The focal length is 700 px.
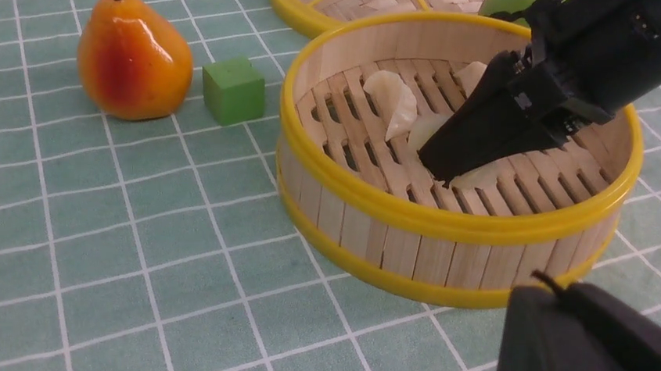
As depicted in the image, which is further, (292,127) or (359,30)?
(359,30)

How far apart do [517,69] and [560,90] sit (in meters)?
0.04

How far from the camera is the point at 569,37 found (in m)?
0.34

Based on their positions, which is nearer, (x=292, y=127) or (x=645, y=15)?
(x=645, y=15)

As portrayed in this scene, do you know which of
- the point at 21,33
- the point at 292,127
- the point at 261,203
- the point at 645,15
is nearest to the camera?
the point at 645,15

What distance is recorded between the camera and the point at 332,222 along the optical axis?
0.40 meters

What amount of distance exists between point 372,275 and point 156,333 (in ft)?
0.40

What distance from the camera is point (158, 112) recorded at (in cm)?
49.9

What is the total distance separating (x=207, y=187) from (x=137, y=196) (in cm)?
4.6

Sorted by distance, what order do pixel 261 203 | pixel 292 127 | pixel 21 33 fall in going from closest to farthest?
1. pixel 292 127
2. pixel 261 203
3. pixel 21 33

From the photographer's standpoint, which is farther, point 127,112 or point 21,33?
point 21,33

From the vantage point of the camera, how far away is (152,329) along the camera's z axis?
37.4 cm

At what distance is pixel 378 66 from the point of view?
52.7cm

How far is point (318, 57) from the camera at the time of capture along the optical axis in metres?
0.49

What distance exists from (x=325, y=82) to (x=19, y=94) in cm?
23.1

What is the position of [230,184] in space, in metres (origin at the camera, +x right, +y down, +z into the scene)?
(-0.066, 0.000, 0.466)

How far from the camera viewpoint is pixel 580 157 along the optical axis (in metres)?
0.46

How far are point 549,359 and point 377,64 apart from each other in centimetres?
44.9

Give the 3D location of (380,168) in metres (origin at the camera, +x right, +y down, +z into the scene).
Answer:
(0.032, -0.011, 0.451)

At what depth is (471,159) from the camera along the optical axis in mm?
408

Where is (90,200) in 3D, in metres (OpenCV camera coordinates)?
(-0.153, 0.010, 0.442)

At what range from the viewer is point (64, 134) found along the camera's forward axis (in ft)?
1.60
